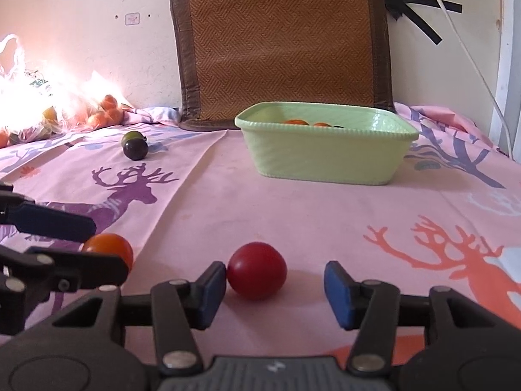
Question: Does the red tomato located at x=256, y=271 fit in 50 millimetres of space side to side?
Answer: Yes

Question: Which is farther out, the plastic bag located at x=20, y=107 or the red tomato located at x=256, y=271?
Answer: The plastic bag

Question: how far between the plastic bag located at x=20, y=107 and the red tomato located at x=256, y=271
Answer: 620 millimetres

